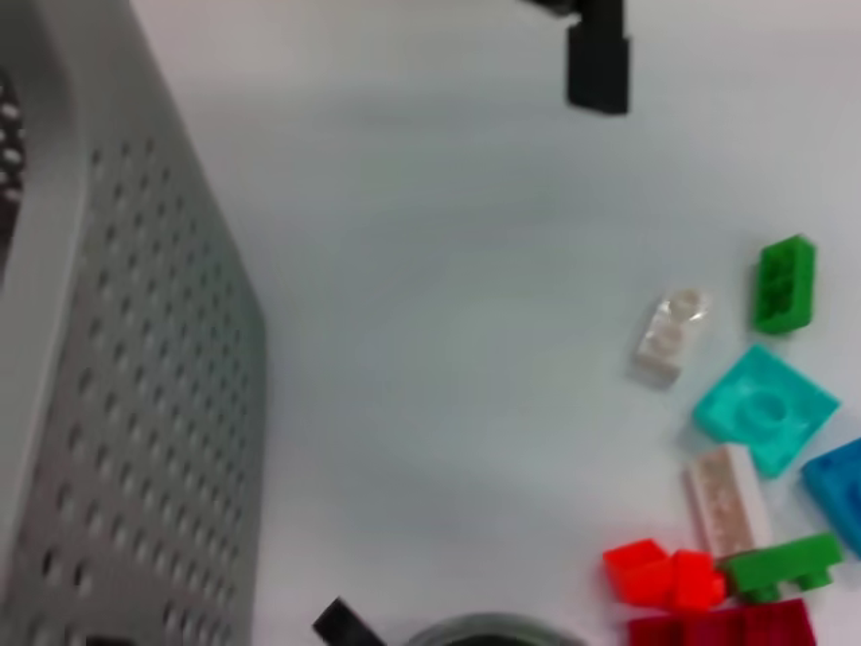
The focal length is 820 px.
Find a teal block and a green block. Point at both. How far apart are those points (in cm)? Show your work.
Teal block: pixel (766, 408), depth ≈ 25.7 cm
Green block: pixel (783, 283), depth ≈ 27.4 cm
Offset across the image ≈ 4.2 cm
Depth offset = 27.4 - 25.7 = 1.7 cm
Distance = √(offset across the image² + depth offset²) = √(4.2² + 1.7²) = 4.5 cm
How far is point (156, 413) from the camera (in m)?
0.171
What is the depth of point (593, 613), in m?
0.239
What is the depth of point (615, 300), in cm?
28.6
